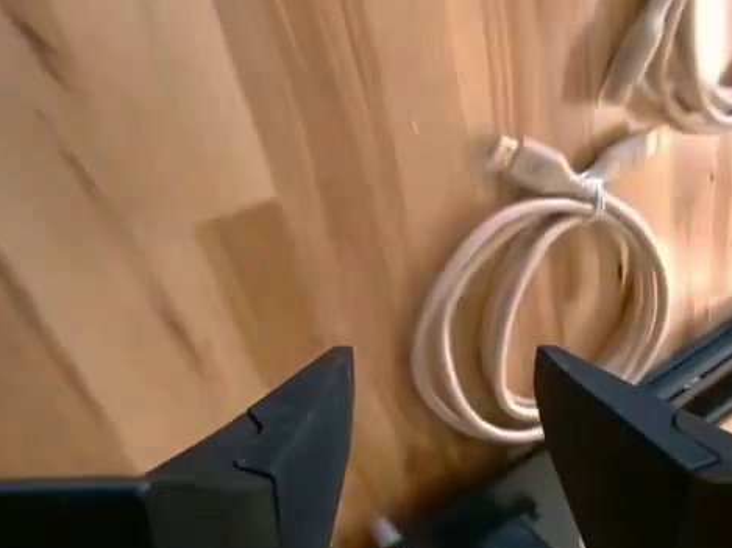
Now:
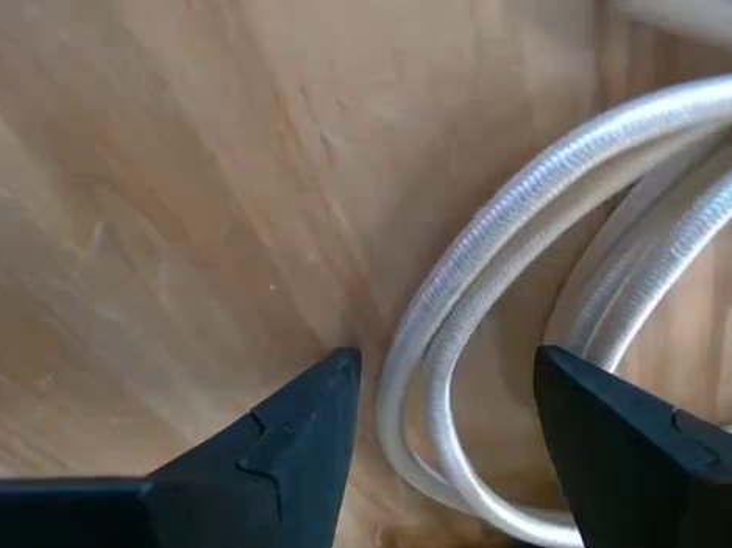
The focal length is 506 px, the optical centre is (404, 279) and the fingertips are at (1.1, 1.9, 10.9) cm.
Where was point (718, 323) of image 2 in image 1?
[558, 313]
